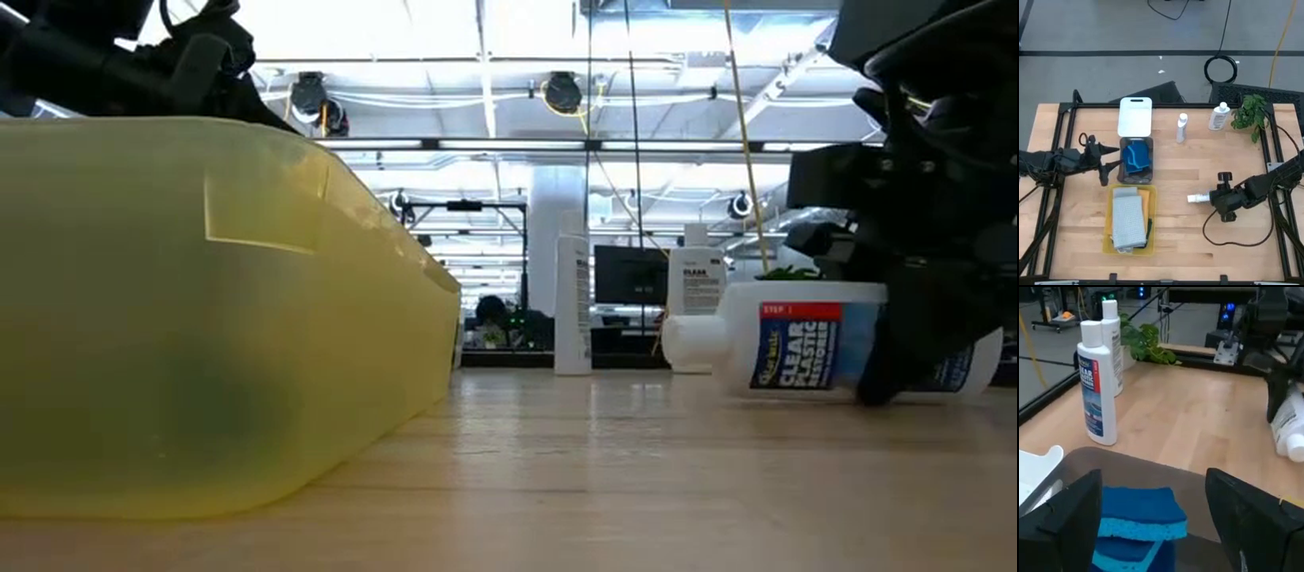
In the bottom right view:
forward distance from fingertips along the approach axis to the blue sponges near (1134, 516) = 0.068 m
